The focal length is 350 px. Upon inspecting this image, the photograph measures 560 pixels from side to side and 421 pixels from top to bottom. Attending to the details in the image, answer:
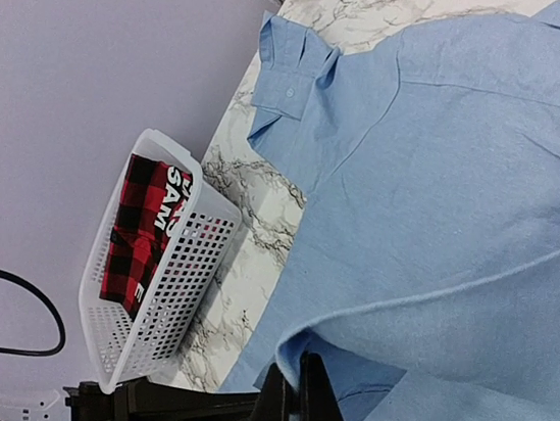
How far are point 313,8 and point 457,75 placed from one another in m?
0.320

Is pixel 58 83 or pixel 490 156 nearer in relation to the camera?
pixel 490 156

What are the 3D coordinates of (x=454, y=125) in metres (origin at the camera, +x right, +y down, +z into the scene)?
(0.153, -0.074, 0.276)

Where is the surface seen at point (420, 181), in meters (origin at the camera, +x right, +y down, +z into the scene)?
(0.124, -0.025, 0.291)

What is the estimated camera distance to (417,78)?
0.313 metres

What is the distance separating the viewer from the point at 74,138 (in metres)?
0.497

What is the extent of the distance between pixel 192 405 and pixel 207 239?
268 millimetres

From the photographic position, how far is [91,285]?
57.3cm

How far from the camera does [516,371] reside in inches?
7.33

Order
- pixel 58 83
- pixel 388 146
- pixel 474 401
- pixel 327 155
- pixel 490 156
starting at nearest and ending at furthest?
pixel 474 401 < pixel 490 156 < pixel 388 146 < pixel 327 155 < pixel 58 83

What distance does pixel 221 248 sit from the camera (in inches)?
17.51

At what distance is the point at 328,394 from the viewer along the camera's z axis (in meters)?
0.075

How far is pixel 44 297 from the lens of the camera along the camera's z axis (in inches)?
20.91

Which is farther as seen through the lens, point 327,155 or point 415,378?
point 327,155

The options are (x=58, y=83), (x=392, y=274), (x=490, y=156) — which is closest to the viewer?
(x=490, y=156)

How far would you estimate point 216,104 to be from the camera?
2.076ft

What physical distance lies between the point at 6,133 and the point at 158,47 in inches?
11.45

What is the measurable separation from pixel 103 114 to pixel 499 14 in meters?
0.566

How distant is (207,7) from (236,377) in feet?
1.940

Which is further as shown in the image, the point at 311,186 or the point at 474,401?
the point at 311,186

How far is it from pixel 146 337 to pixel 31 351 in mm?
360

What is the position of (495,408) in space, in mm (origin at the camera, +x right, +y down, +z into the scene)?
(158, 147, 197)

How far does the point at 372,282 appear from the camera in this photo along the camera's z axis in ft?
0.998
